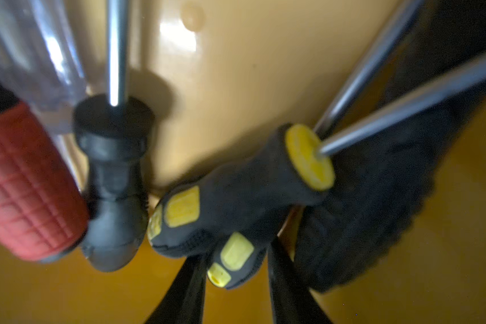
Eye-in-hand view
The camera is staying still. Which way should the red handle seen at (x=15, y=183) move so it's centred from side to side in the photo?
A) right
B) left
A) right
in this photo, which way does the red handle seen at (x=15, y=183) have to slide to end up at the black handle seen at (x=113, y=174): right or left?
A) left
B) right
B) right
